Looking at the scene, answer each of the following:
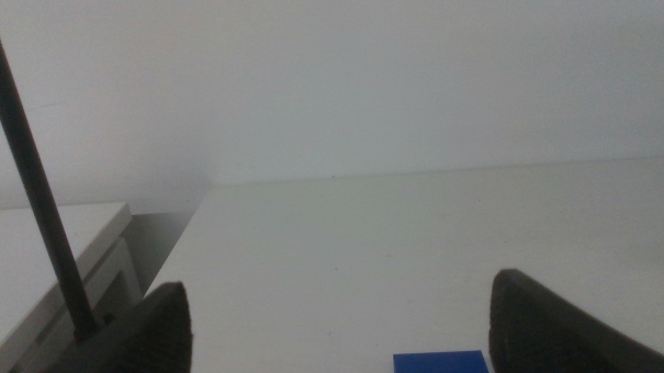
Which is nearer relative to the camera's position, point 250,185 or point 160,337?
point 160,337

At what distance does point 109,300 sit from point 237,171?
0.713ft

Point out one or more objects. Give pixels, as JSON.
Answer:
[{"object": "dark cable", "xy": [32, 176]}]

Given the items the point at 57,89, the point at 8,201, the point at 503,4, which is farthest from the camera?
the point at 8,201

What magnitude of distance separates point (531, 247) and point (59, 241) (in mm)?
420

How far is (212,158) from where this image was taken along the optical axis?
0.643 meters

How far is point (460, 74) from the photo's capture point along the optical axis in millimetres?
581

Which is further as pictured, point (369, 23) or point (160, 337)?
point (369, 23)

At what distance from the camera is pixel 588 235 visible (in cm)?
46.9

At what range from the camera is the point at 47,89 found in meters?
0.613

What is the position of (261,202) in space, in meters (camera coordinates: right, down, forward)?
(-0.086, 0.019, 0.606)

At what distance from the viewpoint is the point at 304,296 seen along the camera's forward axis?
1.396 feet

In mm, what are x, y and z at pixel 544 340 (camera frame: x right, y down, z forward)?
(39, 28, 92)

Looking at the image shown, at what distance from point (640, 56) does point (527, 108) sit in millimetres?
131

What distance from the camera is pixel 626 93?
58.2 centimetres

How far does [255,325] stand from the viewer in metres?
0.397

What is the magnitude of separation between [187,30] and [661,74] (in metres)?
0.547

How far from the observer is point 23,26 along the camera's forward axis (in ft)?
1.909
